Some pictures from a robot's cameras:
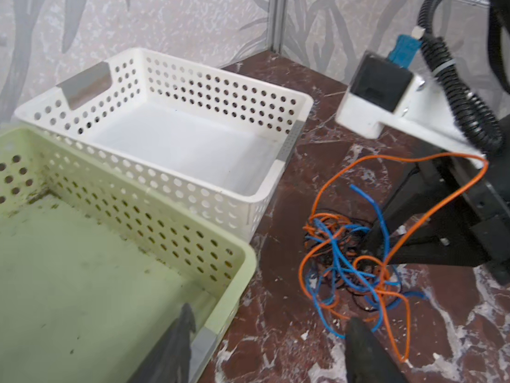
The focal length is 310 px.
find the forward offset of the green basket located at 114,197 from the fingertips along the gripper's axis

roughly 19.8 centimetres

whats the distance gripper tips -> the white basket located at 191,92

roughly 44.4 centimetres

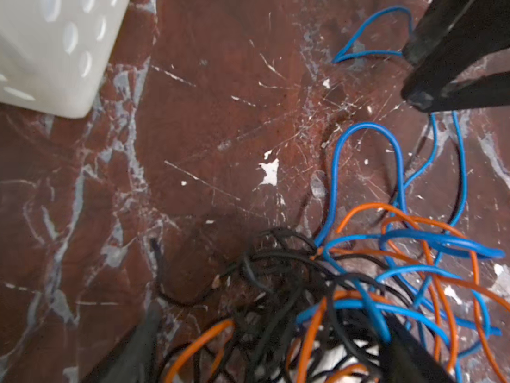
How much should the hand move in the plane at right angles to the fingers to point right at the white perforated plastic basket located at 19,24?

5.6 centimetres to the left; 8.1 centimetres up

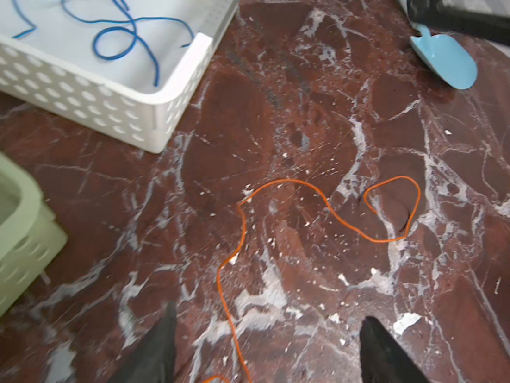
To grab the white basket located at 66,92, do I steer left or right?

left

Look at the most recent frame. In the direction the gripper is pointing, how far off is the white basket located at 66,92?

roughly 14.2 centimetres

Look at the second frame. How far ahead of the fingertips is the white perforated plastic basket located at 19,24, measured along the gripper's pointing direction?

roughly 1.6 centimetres

